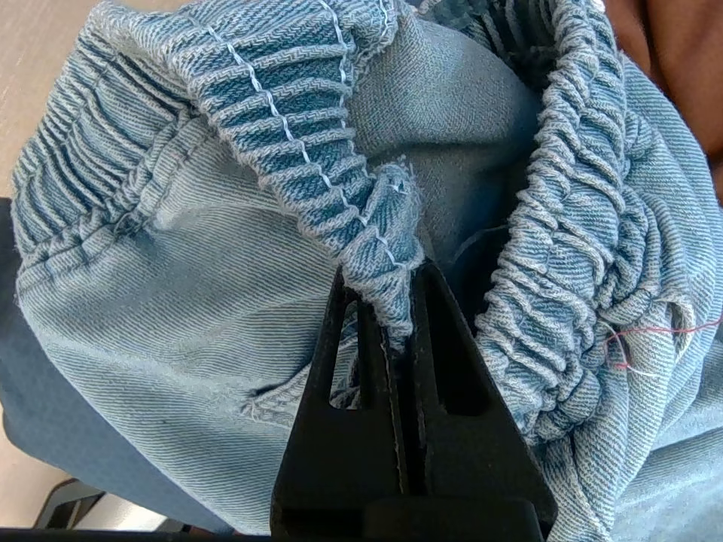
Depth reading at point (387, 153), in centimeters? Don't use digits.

Thirteen centimetres

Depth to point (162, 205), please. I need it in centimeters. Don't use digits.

Fourteen centimetres

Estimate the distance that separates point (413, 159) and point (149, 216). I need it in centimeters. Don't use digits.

Eight centimetres

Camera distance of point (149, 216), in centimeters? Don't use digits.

Fourteen centimetres

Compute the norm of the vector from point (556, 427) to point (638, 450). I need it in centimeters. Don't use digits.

Two centimetres

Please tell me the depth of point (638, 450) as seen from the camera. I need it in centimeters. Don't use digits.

Thirteen centimetres

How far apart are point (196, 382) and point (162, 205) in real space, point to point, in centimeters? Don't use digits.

Six centimetres

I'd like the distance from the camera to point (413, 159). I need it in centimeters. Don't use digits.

Fourteen centimetres

